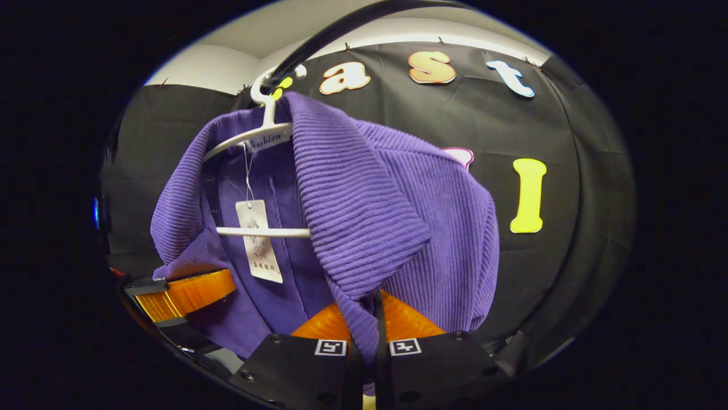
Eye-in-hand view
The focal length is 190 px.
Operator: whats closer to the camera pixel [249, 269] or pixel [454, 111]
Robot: pixel [249, 269]
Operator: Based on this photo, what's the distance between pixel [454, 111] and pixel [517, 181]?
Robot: Roughly 14.7in.
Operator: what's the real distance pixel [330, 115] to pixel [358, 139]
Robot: Looks like 1.1in.
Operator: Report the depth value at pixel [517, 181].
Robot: It's 18.5in away.
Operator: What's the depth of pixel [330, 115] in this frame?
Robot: Its depth is about 3.9in.
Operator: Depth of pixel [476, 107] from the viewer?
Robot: 19.4in, roughly.
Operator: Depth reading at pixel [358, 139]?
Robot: Somewhere near 4.0in.
